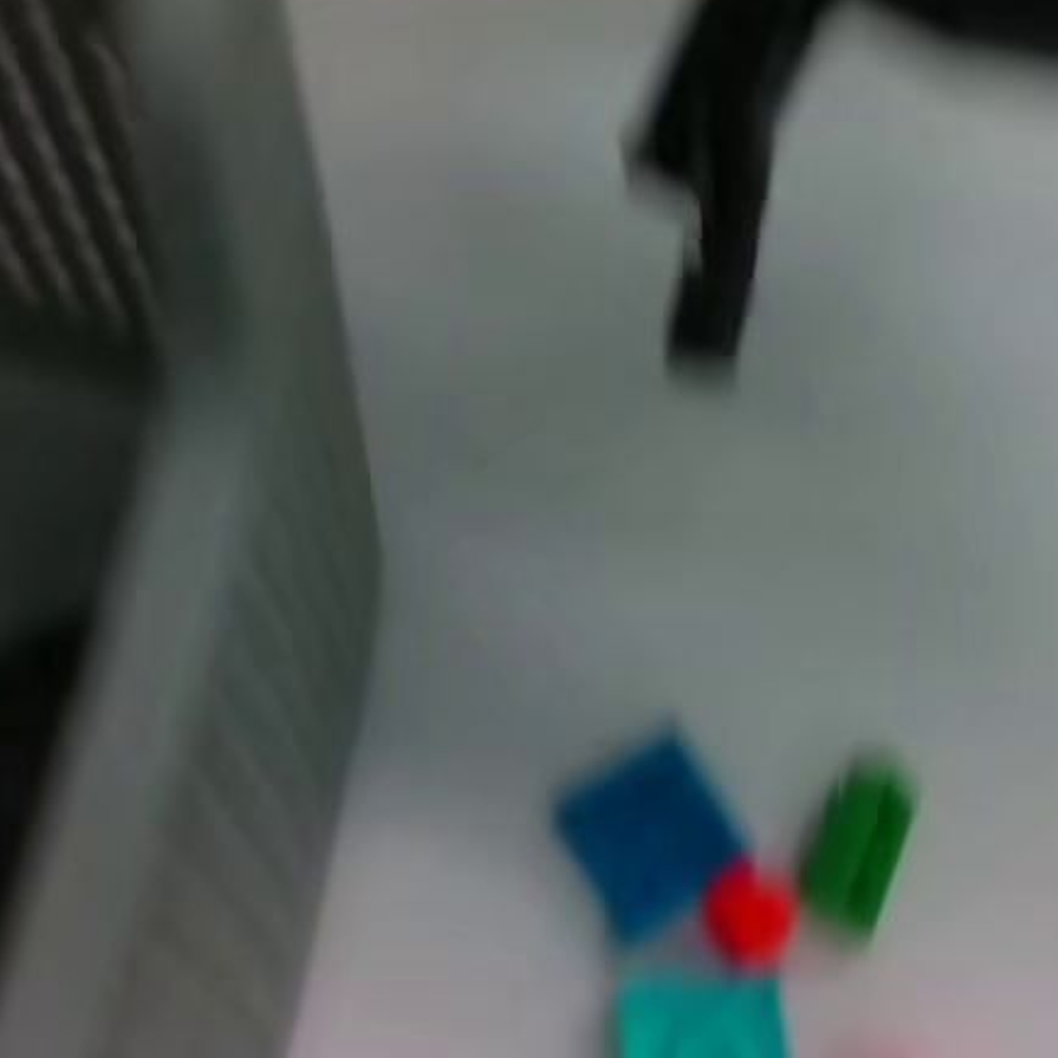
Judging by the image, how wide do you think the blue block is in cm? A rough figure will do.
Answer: 3 centimeters
